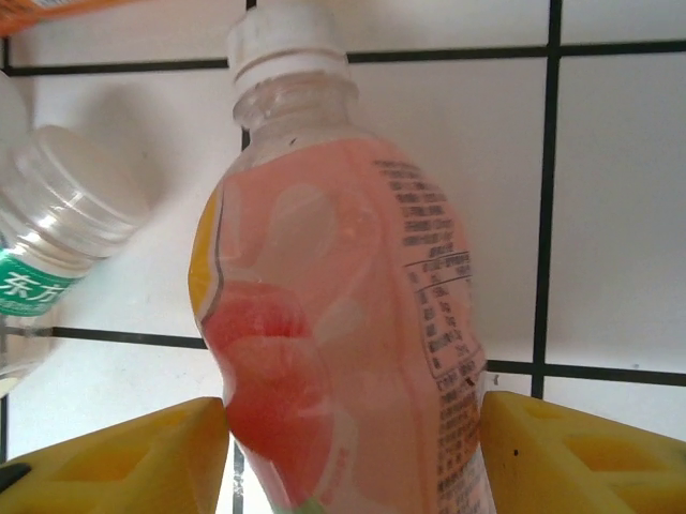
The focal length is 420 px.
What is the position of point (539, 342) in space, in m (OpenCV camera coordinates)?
(0.063, 0.026, 0.134)

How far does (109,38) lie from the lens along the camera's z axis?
155mm

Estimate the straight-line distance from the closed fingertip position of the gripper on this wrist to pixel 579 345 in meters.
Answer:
0.082

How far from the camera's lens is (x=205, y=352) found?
0.153 metres

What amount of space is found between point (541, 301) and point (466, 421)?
0.205 feet

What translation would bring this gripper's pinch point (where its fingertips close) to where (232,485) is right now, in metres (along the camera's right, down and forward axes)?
(-0.042, 0.047, 0.060)

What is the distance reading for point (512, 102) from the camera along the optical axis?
0.133 m

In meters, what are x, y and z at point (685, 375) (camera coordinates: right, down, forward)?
(0.104, 0.035, 0.127)

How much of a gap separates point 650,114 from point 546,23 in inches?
1.66

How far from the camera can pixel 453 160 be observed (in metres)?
0.136

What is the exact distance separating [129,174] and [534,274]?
0.478 feet

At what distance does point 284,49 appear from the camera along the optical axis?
3.78 inches

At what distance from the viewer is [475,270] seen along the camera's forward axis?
5.37 inches

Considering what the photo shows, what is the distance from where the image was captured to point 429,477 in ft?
0.263

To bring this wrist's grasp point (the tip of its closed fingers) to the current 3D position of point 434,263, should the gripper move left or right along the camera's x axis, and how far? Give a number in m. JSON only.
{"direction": "right", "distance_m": 0.018}

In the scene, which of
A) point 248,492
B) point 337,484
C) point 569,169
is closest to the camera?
point 337,484

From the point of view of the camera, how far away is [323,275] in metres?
0.081

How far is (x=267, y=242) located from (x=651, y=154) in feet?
0.395

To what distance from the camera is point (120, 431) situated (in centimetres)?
7.3

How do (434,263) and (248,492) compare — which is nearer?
(434,263)

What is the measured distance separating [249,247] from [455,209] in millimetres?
78

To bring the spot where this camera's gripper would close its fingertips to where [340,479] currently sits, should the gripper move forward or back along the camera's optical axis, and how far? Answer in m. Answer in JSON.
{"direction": "back", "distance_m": 0.017}

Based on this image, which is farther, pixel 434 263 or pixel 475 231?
pixel 475 231

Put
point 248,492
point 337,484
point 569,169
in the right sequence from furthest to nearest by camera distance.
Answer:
point 248,492 > point 569,169 > point 337,484

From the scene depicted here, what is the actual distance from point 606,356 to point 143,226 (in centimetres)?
16.3

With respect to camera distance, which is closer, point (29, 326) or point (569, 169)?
point (569, 169)

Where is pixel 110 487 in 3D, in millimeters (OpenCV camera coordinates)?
(-32, 32, 59)
